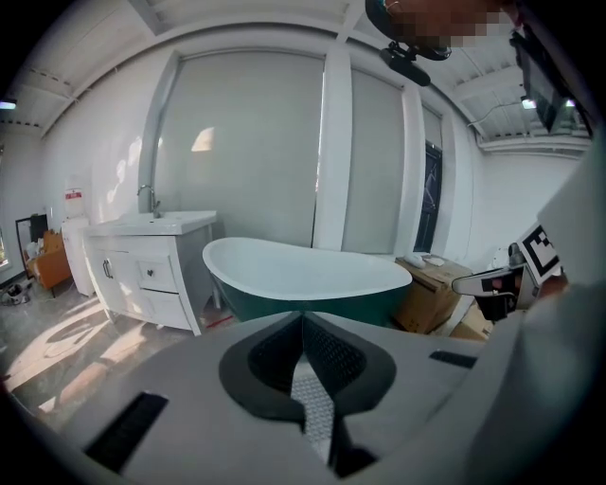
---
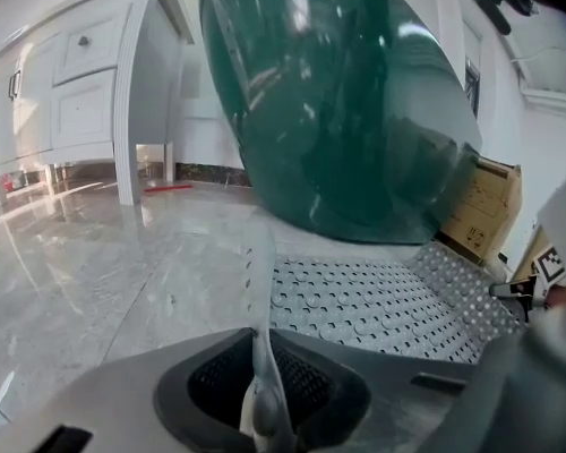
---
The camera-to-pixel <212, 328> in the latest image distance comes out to 16 cm.
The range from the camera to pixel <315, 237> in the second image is 47 cm.
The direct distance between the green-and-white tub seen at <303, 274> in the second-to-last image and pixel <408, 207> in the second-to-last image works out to 134 cm.
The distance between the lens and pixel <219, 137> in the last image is 79 cm.
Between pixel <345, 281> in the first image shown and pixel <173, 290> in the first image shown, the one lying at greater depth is pixel <345, 281> in the first image shown.
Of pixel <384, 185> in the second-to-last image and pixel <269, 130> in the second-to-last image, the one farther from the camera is pixel <384, 185> in the second-to-last image.
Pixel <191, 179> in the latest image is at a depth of 84 cm.
